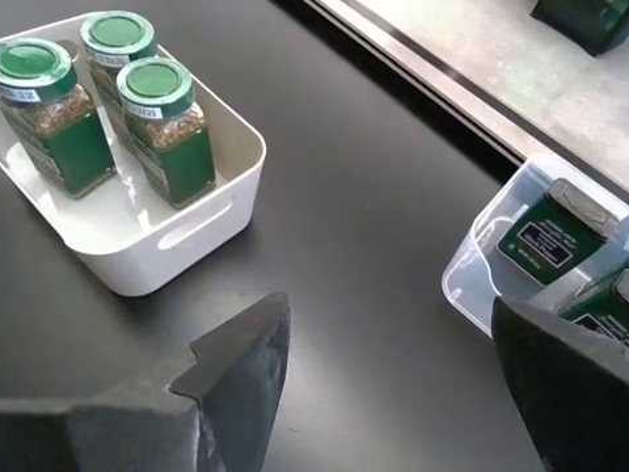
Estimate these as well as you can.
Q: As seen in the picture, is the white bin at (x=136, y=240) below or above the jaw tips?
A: Above
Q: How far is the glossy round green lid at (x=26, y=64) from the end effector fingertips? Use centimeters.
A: 28.1 cm
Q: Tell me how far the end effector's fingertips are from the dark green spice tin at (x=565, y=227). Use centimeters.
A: 26.9 cm
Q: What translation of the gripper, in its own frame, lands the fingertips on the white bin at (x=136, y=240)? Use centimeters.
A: Left 13.5 cm, down 3.2 cm, forward 13.2 cm
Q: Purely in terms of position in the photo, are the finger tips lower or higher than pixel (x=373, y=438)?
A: Higher
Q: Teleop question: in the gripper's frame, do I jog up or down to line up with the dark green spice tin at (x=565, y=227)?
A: Down
